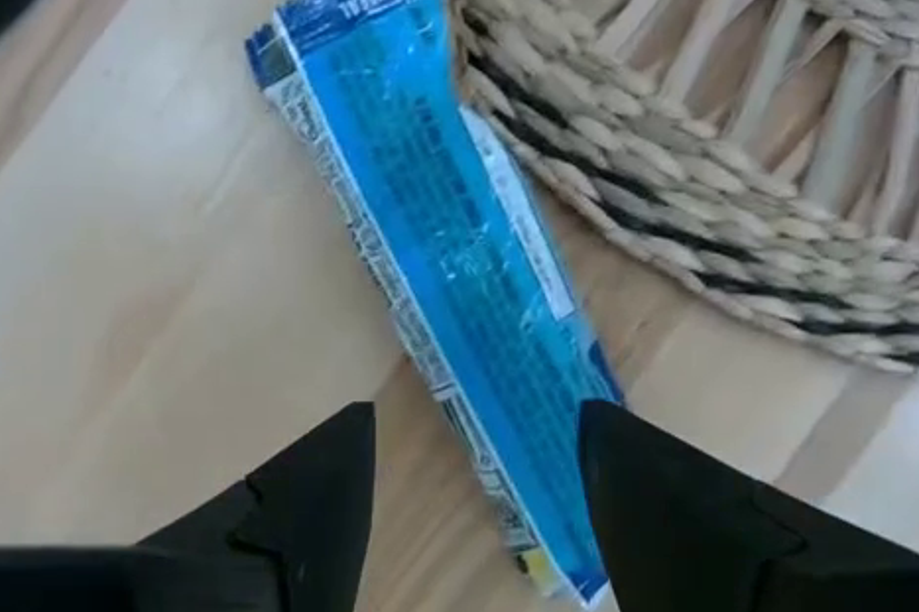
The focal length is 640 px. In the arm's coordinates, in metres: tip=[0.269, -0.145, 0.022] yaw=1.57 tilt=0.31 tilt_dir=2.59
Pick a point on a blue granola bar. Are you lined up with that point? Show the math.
Blue granola bar: at (449, 266)
Going straight down, the gripper lands at: (459, 408)
Offset right in the picture ≈ -0.002 m
Offset up in the picture ≈ 0.028 m
Picture right, in the arm's axes = (cos(yaw), sin(yaw)) = (cos(1.57), sin(1.57)) = (0.001, 1.000)
Picture up, in the arm's axes = (-sin(yaw), cos(yaw)) = (-1.000, 0.001)
Move = offset right × picture right + offset up × picture up = -0.002 × (0.001, 1.000) + 0.028 × (-1.000, 0.001) = (-0.028, -0.002) m
New position = tip + move = (0.269, -0.145) + (-0.028, -0.002) = (0.241, -0.147) m
Length of the move = √((-0.028)² + (-0.002)²) = 0.028 m
Lined up (within 0.02 m)? 0.028 ≥ 0.02, so no
